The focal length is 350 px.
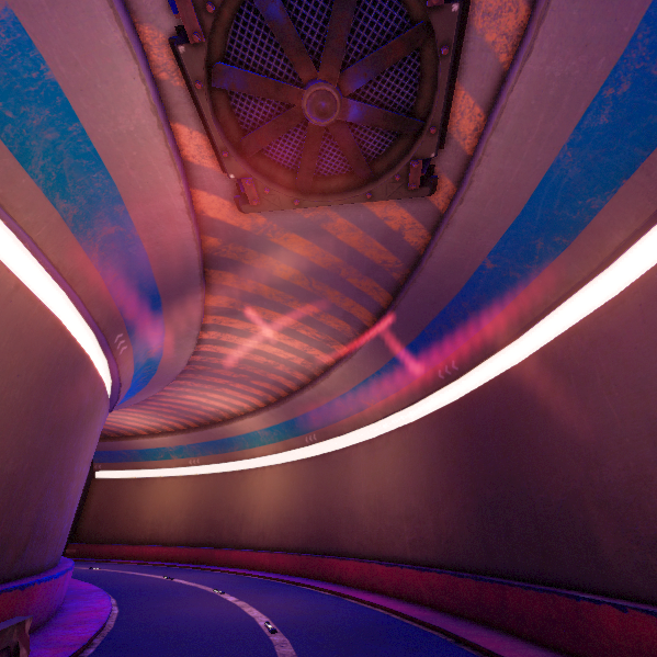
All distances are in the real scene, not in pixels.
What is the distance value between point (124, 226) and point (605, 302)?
13057 mm

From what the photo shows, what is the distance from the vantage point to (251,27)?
287 inches

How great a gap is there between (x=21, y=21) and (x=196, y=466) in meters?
36.7

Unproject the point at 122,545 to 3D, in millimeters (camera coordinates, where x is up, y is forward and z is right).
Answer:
(-21619, 33961, -20530)

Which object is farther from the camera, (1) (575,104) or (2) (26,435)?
(2) (26,435)

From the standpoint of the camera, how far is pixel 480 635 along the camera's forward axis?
988 cm

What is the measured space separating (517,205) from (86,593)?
2259 cm

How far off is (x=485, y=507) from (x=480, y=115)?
12438 mm

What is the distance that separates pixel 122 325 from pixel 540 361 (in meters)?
14.3

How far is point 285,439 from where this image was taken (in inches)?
1128

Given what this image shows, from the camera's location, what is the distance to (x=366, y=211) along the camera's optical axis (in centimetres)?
1185

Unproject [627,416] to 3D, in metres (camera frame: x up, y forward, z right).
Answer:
(-2.02, 8.14, 6.85)

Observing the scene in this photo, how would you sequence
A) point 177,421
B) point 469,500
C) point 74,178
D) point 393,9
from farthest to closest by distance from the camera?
point 177,421 → point 469,500 → point 74,178 → point 393,9

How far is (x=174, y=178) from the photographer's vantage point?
31.4 feet

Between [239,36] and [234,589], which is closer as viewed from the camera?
[239,36]

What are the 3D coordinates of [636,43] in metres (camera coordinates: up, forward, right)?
(5.10, 6.54, 5.52)

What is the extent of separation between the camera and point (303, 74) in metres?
7.78

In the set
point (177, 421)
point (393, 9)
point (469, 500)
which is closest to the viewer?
point (393, 9)

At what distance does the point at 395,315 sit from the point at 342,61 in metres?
9.63

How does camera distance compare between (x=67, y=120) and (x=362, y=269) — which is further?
(x=362, y=269)

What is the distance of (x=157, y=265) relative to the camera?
1190cm

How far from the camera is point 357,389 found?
21.3 m

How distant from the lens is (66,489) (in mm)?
11628
